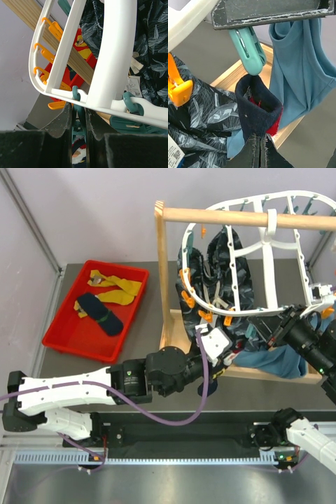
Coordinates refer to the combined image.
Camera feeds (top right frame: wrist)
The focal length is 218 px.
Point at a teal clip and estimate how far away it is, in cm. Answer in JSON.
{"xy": [248, 47], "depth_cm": 15.4}
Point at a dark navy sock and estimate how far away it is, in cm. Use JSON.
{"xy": [255, 106], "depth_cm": 14.5}
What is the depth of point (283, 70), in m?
0.400
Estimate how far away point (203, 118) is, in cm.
48.0
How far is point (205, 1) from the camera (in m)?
0.138
